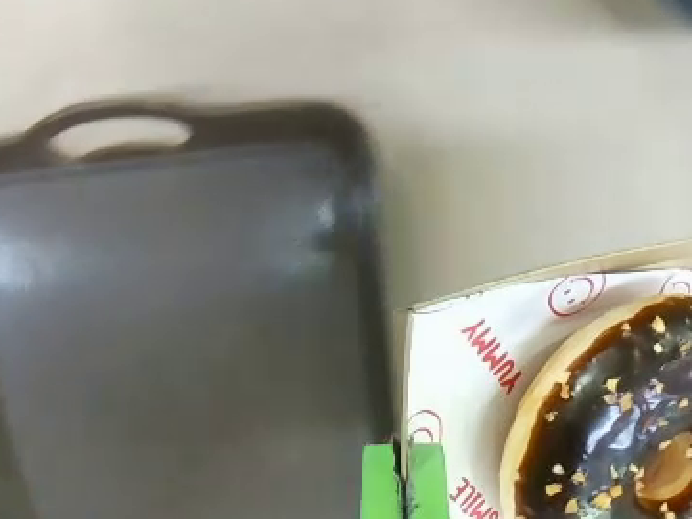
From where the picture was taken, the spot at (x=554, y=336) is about 160 mm away.
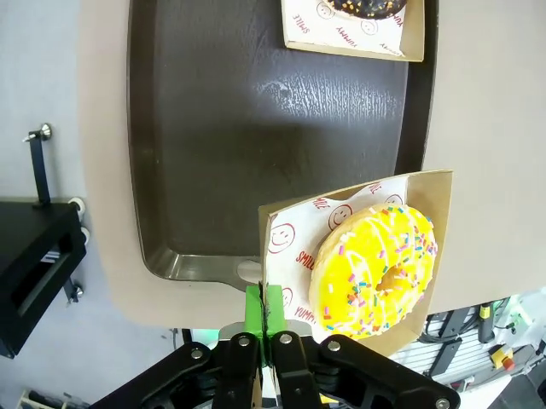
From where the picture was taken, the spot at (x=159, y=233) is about 320 mm away.
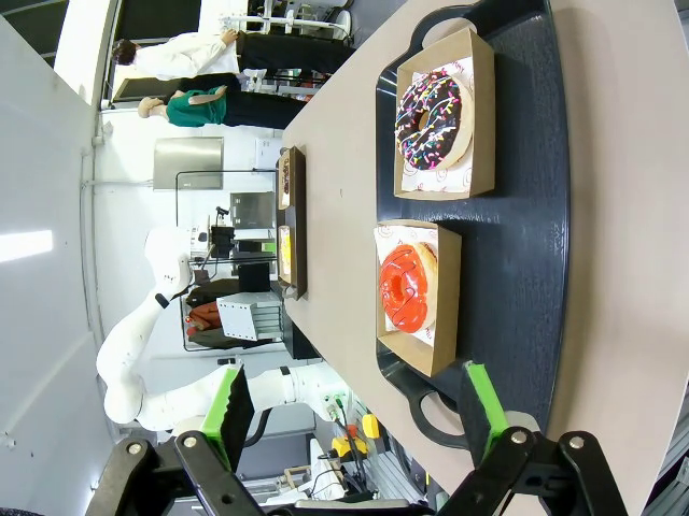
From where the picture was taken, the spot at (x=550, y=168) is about 248 mm away.
